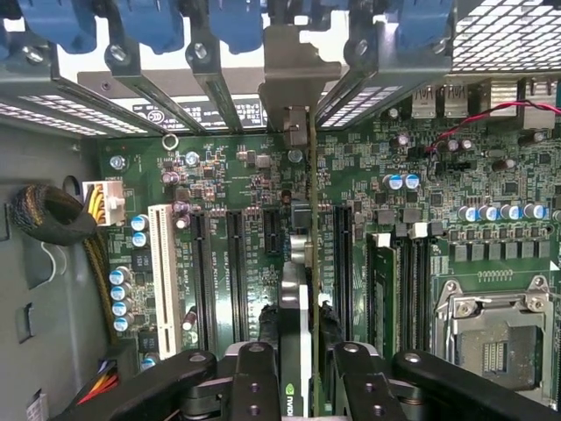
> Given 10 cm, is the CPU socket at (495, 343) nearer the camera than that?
no
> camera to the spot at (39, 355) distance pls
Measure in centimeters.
The z-distance from the camera to the spot at (39, 355) is 14.8 cm.
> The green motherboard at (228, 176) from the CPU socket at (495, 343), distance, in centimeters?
A string stretched from the green motherboard at (228, 176) to the CPU socket at (495, 343) would measure 19.3 cm.
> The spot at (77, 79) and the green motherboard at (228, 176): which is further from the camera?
Comparing the green motherboard at (228, 176) and the spot at (77, 79), the more distant object is the green motherboard at (228, 176).
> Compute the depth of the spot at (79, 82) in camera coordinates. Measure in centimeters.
The estimated depth of the spot at (79, 82) from the camera is 9.5 cm.
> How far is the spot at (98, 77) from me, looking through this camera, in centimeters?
In this image, the depth of the spot at (98, 77) is roughly 9.5 cm.
